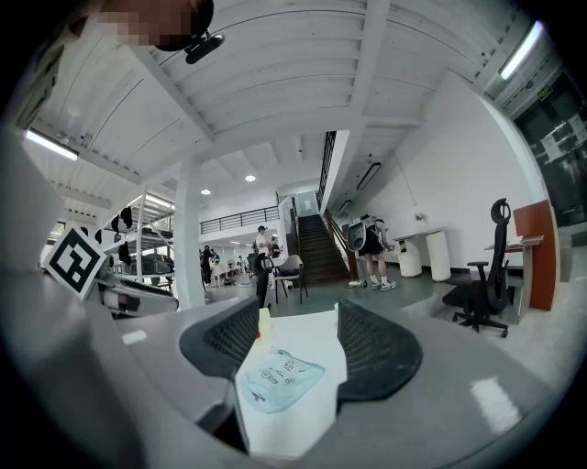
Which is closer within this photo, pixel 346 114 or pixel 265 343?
pixel 265 343

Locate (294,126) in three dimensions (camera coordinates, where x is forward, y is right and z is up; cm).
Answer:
(150.1, -2.5, 131.4)

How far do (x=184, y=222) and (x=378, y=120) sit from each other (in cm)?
287.5

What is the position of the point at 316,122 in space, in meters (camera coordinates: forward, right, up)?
(1.462, 0.251, 1.364)

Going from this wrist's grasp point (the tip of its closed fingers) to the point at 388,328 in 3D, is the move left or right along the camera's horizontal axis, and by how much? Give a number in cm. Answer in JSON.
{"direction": "right", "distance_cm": 4.8}

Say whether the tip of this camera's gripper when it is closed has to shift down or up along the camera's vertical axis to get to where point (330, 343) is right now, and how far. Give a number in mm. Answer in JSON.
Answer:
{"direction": "down", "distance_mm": 323}

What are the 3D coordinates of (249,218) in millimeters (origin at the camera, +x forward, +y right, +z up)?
(4474, -1571, 414)

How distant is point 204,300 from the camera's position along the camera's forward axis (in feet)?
4.678

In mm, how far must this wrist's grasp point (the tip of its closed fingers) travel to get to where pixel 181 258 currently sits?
1813

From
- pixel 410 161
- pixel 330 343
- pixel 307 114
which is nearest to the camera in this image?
pixel 330 343

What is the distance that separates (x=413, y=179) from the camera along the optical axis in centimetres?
200.3

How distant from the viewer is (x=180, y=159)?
157.0cm

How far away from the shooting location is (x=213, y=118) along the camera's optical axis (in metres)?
1.321

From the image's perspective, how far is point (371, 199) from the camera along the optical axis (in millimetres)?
3539

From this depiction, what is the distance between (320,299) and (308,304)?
0.264 meters

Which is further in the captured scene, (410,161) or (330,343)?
(410,161)

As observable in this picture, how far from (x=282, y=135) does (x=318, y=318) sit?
198.0 cm

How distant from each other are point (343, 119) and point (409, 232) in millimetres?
2387

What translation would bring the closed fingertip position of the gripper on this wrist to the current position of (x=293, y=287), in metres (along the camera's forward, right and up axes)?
(2.928, -0.081, -1.244)

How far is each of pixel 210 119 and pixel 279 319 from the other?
7.418 ft

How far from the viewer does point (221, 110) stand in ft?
4.093

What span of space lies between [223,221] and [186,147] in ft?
10.394

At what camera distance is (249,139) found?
1.574m

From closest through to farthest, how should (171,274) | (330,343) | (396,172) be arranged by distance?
1. (330,343)
2. (171,274)
3. (396,172)

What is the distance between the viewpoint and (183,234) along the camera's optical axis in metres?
1.347

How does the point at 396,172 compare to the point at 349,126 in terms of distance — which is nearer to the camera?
the point at 349,126

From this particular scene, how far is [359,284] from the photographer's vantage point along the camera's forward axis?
238.0cm
